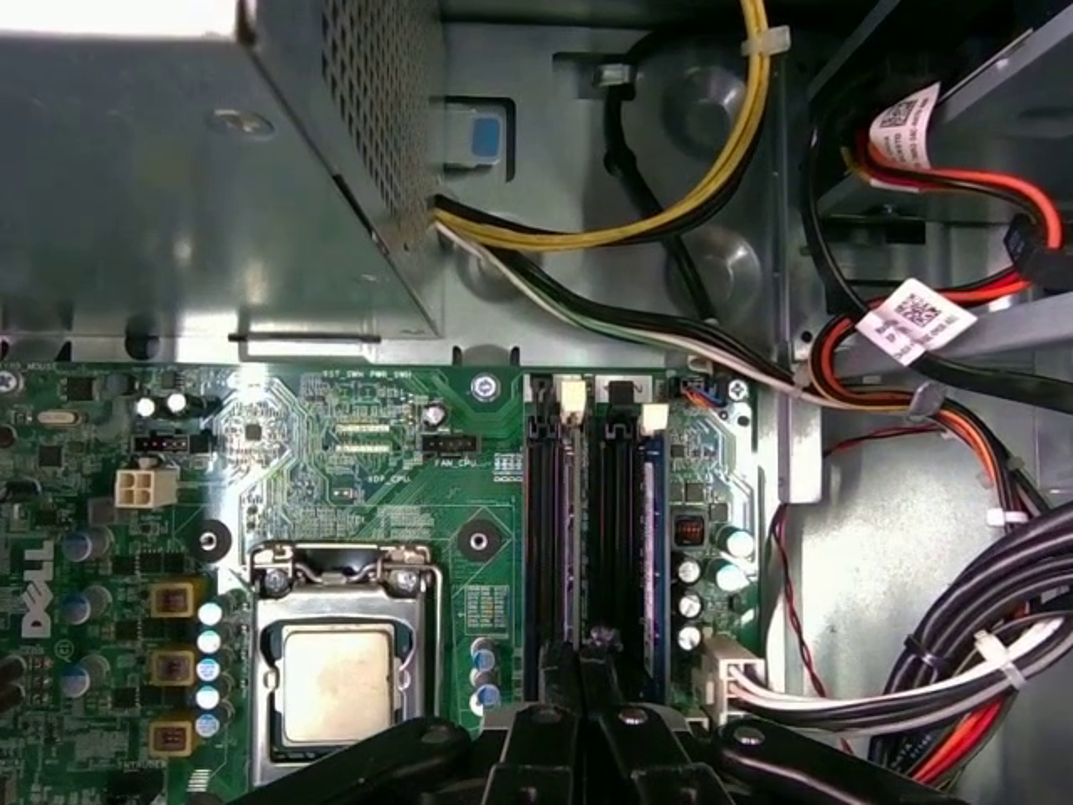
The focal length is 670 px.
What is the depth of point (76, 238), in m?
0.099
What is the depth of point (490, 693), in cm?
18.5
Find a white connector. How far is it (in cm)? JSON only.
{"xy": [725, 654], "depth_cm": 17.0}
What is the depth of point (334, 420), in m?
0.187
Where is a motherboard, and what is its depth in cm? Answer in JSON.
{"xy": [265, 562], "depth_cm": 18.1}
